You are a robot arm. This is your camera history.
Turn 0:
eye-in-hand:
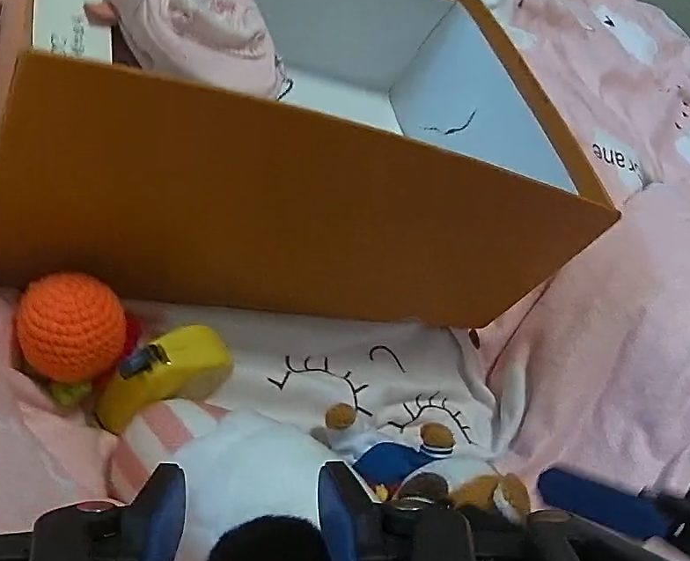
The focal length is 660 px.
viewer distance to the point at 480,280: 0.311m
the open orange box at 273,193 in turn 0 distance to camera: 0.223m
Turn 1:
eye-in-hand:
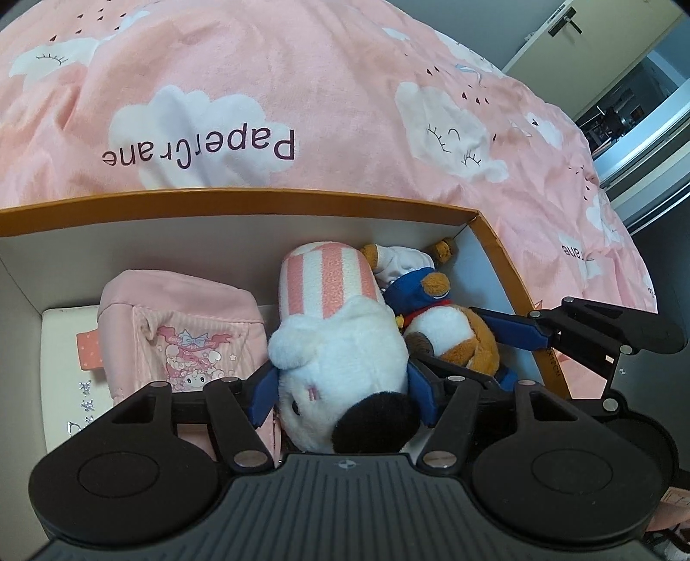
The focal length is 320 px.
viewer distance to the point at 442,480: 0.054m
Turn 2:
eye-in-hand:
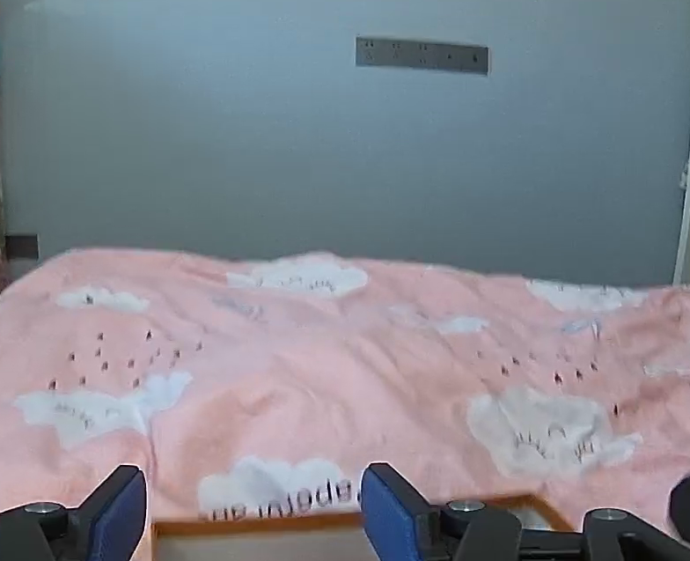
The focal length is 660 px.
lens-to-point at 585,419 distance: 0.623m
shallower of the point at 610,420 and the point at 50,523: the point at 50,523
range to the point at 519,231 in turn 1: 0.232m
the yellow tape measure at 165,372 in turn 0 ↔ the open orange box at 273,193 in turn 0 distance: 0.071m
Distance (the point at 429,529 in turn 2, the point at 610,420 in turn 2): 0.605m
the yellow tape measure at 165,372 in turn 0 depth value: 0.210m
